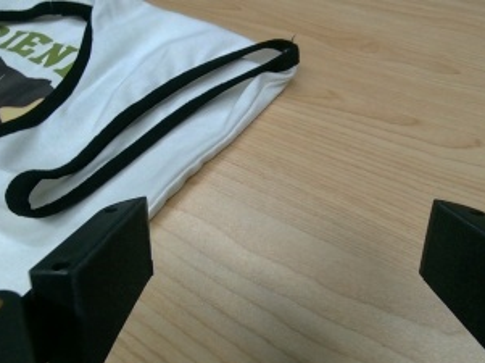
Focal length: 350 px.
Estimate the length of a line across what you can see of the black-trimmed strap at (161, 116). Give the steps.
Physical span ≈ 16.9 cm
Opposite edges: (12, 210), (285, 40)
Span in the image = √((285 - 12)² + (210 - 40)²) = 322 px
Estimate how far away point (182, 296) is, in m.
0.140
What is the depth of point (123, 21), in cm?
23.2
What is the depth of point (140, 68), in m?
0.211
